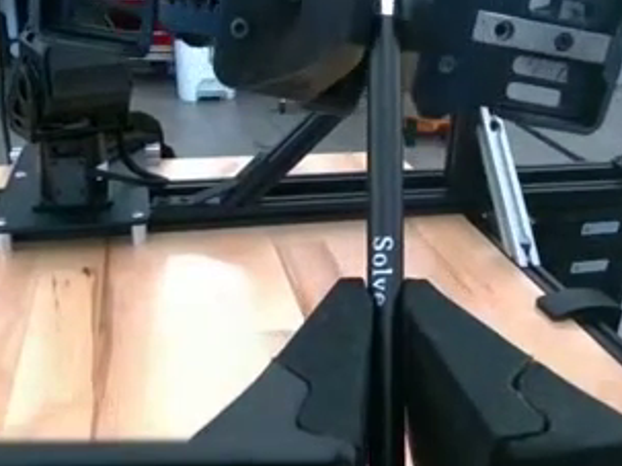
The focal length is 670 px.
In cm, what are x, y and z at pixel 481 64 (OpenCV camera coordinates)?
(5.5, -5.4, 20.9)

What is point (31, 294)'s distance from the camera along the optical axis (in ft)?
1.586

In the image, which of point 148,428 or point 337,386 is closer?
point 337,386

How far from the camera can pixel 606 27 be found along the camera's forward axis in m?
0.201

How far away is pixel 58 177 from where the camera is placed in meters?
0.549

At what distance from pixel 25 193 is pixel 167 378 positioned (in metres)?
0.264

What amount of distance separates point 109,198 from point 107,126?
0.207 feet

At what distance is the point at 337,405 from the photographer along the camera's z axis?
6.6cm

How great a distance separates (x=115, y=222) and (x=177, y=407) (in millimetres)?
216

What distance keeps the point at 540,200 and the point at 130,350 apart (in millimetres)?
426

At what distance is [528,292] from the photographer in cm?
51.9

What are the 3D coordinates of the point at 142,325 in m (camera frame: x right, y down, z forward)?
(-0.114, 0.062, 0.458)

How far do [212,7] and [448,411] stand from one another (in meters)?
0.145

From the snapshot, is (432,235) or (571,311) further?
(432,235)

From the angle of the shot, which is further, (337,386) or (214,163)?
(214,163)

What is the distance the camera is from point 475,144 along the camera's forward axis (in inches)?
24.20

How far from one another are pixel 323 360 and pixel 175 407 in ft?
1.082

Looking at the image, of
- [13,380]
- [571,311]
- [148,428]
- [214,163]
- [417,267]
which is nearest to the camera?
[148,428]

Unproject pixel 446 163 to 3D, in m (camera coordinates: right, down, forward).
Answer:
(0.132, -0.068, 0.643)

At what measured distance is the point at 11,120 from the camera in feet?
1.713

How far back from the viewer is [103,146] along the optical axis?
0.564 m

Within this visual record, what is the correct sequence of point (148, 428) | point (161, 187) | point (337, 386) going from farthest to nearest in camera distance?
point (161, 187), point (148, 428), point (337, 386)

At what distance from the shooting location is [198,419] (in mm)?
378
